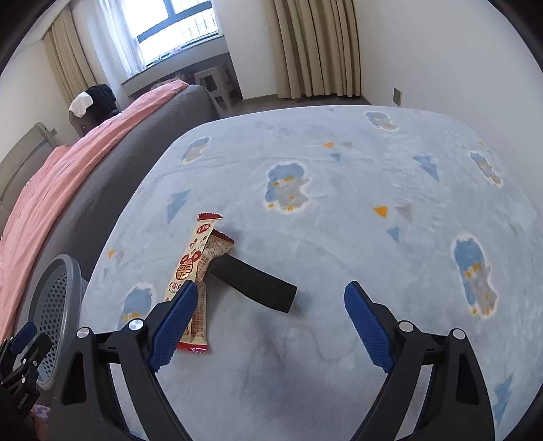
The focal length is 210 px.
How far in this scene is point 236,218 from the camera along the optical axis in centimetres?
21.8

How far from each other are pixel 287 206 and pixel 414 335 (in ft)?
0.563

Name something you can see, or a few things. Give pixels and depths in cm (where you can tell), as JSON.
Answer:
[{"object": "pale blue rug", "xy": [339, 203], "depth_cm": 20.3}, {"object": "black block", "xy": [254, 281], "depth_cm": 13.2}, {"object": "basket", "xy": [50, 298]}]

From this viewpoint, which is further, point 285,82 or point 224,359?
point 285,82

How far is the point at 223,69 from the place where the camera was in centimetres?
155.2

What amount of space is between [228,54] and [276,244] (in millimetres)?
2117

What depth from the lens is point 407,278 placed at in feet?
0.463

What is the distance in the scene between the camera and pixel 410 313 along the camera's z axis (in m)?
0.124

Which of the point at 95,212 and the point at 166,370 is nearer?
the point at 166,370

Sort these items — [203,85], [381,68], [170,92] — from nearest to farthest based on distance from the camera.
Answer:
[170,92] < [381,68] < [203,85]

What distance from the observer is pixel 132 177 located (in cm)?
50.7

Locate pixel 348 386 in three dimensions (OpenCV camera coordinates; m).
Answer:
(0.052, 0.108, 0.104)

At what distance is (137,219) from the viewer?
0.257 m

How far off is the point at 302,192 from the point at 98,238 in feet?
1.659

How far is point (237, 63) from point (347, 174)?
182.0 cm

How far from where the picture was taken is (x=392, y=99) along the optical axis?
85.3 cm

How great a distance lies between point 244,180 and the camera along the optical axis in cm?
25.6

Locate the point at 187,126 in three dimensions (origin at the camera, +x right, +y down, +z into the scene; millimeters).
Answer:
(-352, -420, 748)
